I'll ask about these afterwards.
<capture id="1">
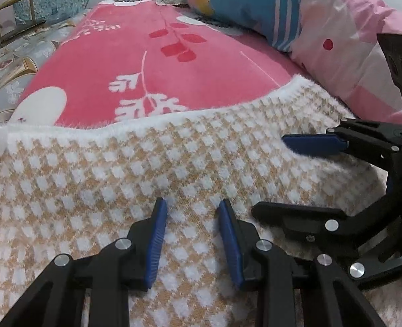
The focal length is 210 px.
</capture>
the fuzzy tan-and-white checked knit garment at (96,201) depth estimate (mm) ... 104
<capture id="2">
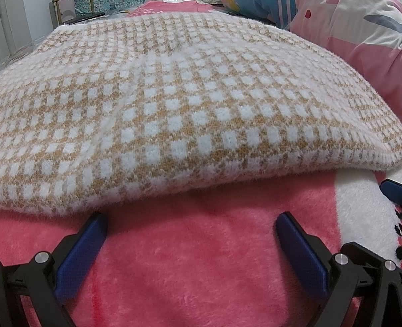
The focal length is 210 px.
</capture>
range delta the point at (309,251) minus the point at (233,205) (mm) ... -36
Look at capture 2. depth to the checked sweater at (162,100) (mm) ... 111
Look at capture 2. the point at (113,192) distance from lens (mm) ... 92
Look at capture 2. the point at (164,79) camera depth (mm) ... 127
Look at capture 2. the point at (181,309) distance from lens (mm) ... 74
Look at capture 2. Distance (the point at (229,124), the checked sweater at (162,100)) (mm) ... 41
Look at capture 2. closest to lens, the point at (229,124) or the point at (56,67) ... point at (229,124)
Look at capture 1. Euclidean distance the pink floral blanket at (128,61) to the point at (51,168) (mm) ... 198
